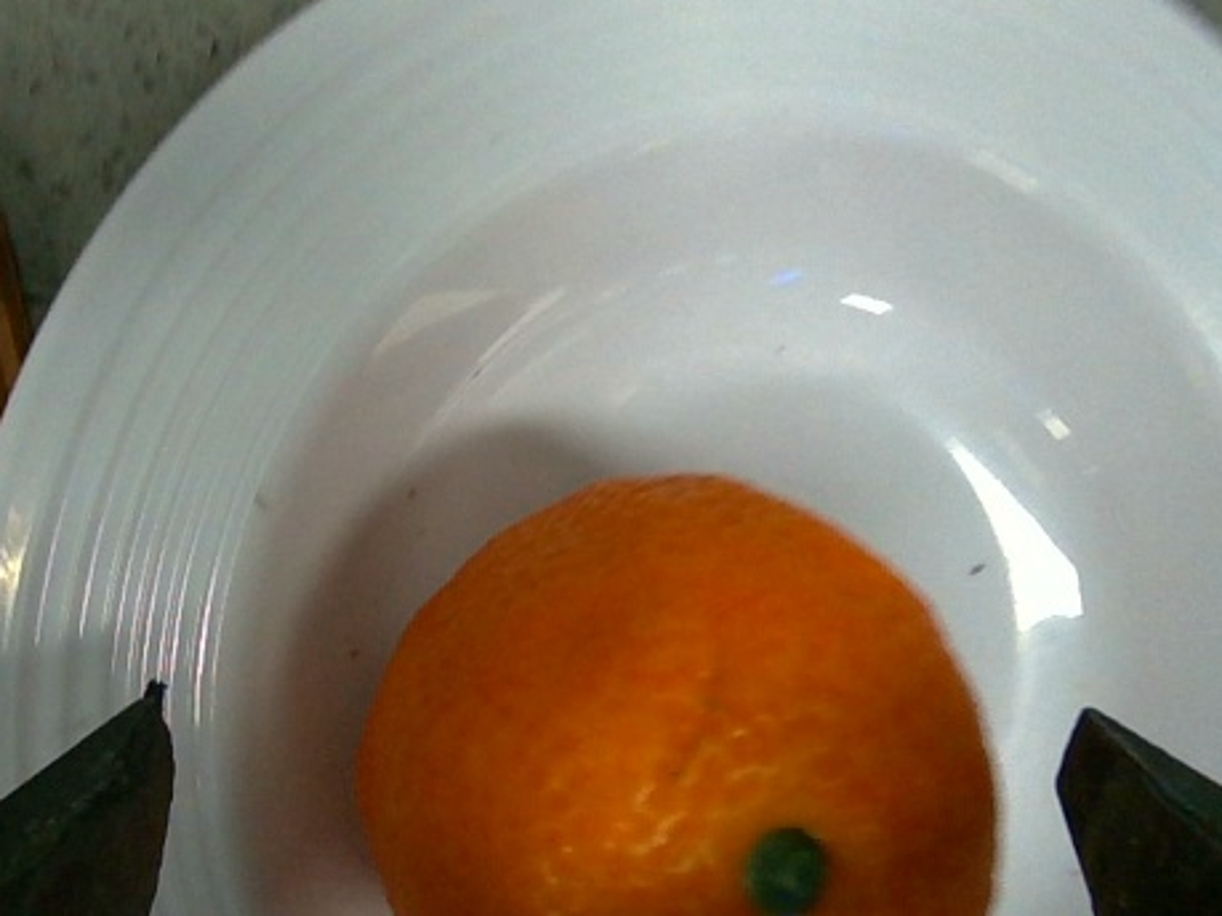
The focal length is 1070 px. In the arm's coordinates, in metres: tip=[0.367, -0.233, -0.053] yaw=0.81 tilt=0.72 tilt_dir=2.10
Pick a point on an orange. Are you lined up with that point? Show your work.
Orange: pixel (680, 800)
Spot straight below the gripper: (615, 744)
Error right in the picture ≈ 0.002 m
Error up in the picture ≈ -0.004 m
Picture right, in the arm's axes = (cos(yaw), sin(yaw)) = (cos(0.81), sin(0.81)) = (0.689, 0.724)
Picture up, in the arm's axes = (-sin(yaw), cos(yaw)) = (-0.724, 0.689)
Move = error right * picture right + error up * picture up = 0.002 * (0.689, 0.724) + (-0.004) * (-0.724, 0.689) = (0.004, -0.001) m
Target = tip + move = (0.367, -0.233) + (0.004, -0.001) = (0.371, -0.234) m
Distance to move = sqrt(0.004^2 + (-0.001)^2) = 0.004 m
Lined up (within 0.02 m)? 0.004 < 0.02, so yes
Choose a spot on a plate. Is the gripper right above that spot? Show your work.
Plate: pixel (722, 217)
Spot straight below the gripper: (615, 744)
Error right in the picture ≈ 0.027 m
Error up in the picture ≈ 0.073 m
Picture right, in the arm's axes = (cos(yaw), sin(yaw)) = (cos(0.81), sin(0.81)) = (0.689, 0.724)
Picture up, in the arm's axes = (-sin(yaw), cos(yaw)) = (-0.724, 0.689)
Move = error right * picture right + error up * picture up = 0.027 * (0.689, 0.724) + 0.073 * (-0.724, 0.689) = (-0.034, 0.070) m
Target = tip + move = (0.367, -0.233) + (-0.034, 0.070) = (0.333, -0.163) m
Distance to move = sqrt((-0.034)^2 + 0.070^2) = 0.078 m
Lined up (within 0.02 m)? 0.078 >= 0.02, so no
